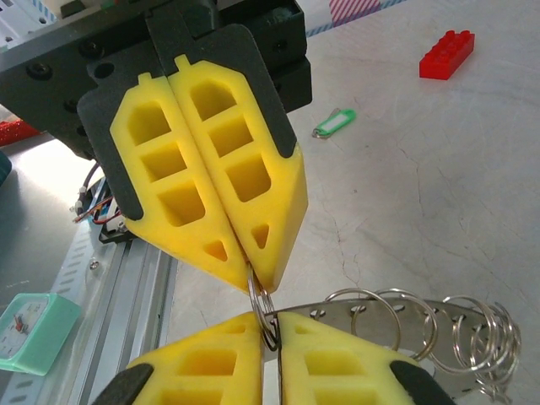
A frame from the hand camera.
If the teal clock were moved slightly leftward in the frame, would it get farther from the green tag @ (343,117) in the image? yes
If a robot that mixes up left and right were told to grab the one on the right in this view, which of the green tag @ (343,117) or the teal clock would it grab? the teal clock
